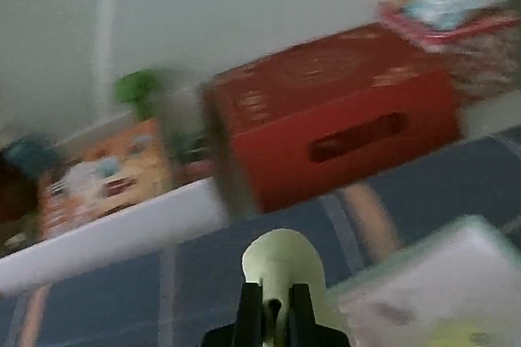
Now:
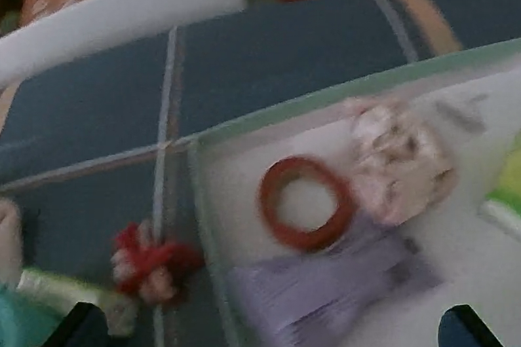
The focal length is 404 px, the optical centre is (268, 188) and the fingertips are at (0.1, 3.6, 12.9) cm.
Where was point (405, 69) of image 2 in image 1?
[342, 285]
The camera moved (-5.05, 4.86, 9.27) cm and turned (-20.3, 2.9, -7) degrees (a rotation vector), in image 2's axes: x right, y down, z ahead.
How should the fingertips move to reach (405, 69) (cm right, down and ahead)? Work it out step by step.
Same point in image 1: (342, 285)
Lens distortion: too large to triangulate
Depth ≈ 25.5 cm
Right of the camera ≈ 9.3 cm
Down from the camera ≈ -8.1 cm
Offset = (right, down, depth) − fingertips = (9.3, -8.1, 25.5) − (0.1, 3.6, 12.9) = (9.2, -11.7, 12.6) cm
Between the fingers? no
